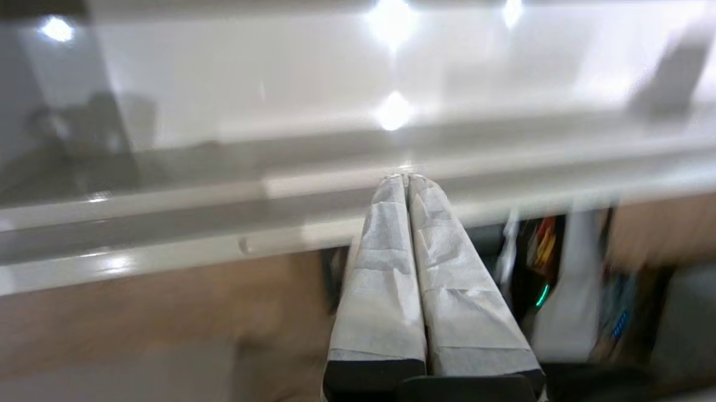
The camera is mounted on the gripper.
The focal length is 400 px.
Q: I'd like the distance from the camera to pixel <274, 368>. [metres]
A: 1.003 m
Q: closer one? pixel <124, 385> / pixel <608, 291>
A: pixel <124, 385>
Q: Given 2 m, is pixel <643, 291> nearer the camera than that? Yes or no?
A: yes
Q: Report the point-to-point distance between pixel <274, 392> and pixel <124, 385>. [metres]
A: 0.353 m
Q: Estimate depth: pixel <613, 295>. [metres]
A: 1.062 m
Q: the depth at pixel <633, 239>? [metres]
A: 1.081 m
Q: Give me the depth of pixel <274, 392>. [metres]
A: 1.030 m
